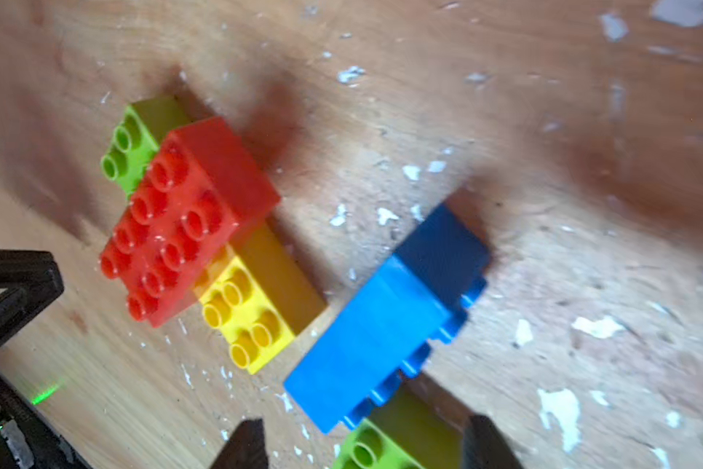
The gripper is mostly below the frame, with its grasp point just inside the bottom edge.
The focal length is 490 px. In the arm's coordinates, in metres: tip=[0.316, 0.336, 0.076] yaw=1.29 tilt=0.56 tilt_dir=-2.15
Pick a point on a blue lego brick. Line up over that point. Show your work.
Blue lego brick: pixel (417, 296)
Where the gripper would land: (436, 351)
Gap right in the picture ≈ -0.003 m
Gap up in the picture ≈ 0.016 m
Picture right, in the arm's axes = (cos(yaw), sin(yaw)) = (cos(1.29), sin(1.29)) = (0.277, 0.961)
Picture up, in the arm's axes = (-sin(yaw), cos(yaw)) = (-0.961, 0.277)
Move = gap right × picture right + gap up × picture up = -0.003 × (0.277, 0.961) + 0.016 × (-0.961, 0.277) = (-0.016, 0.002) m
New position = tip + move = (0.316, 0.336) + (-0.016, 0.002) = (0.300, 0.338) m
Length of the move = √((-0.016)² + 0.002²) = 0.016 m
Lined up before moving (within 0.02 m)? 0.016 < 0.02, so yes
